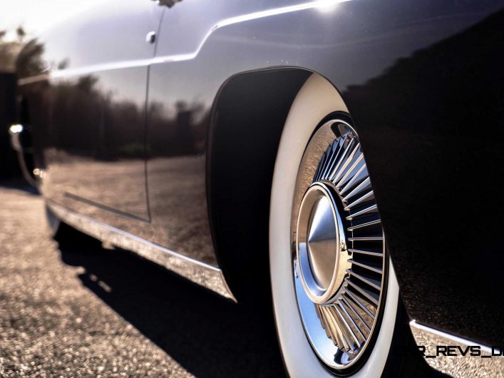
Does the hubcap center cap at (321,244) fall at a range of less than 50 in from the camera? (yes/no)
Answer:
No
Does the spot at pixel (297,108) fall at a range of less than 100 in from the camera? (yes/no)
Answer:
Yes
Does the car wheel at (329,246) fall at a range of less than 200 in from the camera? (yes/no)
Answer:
Yes
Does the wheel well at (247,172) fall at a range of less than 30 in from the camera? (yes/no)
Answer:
No
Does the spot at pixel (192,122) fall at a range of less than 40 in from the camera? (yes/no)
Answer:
No
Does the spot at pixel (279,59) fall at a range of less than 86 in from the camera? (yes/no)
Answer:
Yes
